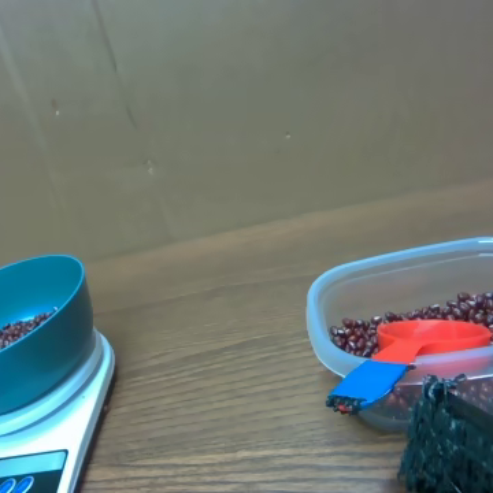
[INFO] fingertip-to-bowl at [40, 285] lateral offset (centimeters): left: 16.2
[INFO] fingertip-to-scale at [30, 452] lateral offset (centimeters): left: 12.5
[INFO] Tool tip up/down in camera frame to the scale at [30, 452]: down
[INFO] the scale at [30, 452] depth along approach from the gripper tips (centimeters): 16.0
